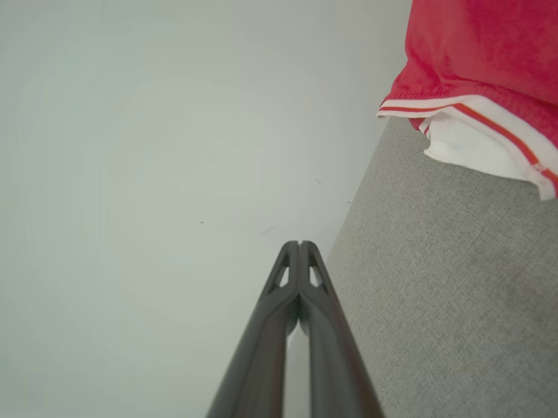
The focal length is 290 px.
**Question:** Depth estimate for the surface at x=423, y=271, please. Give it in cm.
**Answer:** 21.3 cm

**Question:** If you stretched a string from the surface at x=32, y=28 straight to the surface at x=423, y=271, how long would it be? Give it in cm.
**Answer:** 80.5 cm

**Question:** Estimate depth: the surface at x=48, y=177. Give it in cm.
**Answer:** 70.8 cm

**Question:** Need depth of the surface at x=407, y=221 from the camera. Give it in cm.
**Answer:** 25.4 cm

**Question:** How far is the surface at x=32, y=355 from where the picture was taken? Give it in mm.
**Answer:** 909 mm

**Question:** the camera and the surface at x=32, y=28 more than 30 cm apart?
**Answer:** Yes

